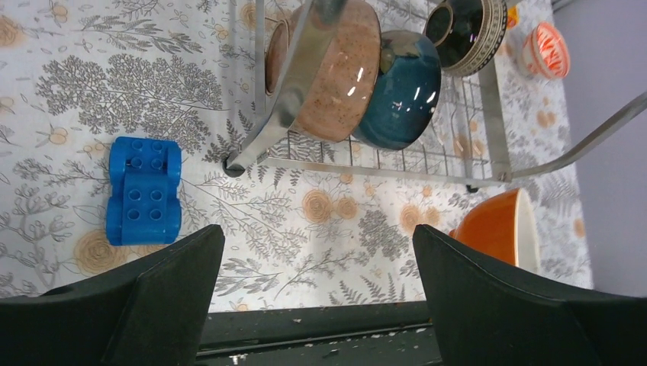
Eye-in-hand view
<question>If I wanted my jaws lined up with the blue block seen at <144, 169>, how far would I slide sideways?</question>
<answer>Left by 0.157 m.</answer>
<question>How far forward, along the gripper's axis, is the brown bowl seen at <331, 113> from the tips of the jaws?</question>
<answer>Approximately 0.133 m.</answer>
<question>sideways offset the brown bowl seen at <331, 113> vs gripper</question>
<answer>Right by 0.007 m.</answer>
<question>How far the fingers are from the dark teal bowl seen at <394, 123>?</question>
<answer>Approximately 0.184 m.</answer>
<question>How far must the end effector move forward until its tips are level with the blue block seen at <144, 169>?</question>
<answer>Approximately 0.115 m.</answer>
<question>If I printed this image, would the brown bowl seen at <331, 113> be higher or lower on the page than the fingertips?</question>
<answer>Higher.</answer>
